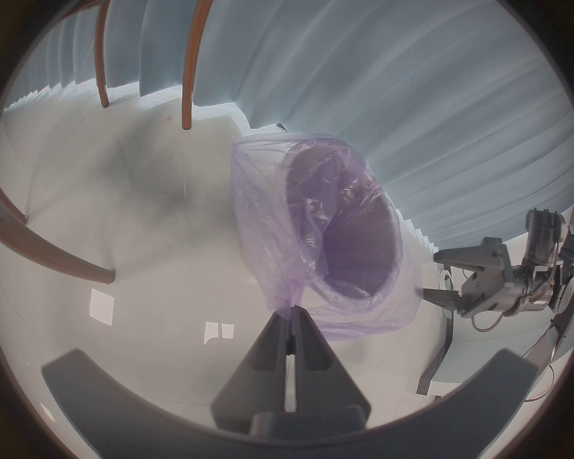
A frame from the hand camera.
Operator: For this image, determine the depth of the spot at pixel <365, 112>.
Robot: 41.1cm
Operator: Let me know the depth of the spot at pixel <350, 222>.
Robot: 25.4cm
Operator: camera-to-spot at pixel <421, 235> minus camera-to-spot at pixel <376, 113>?
Robot: 62.9cm
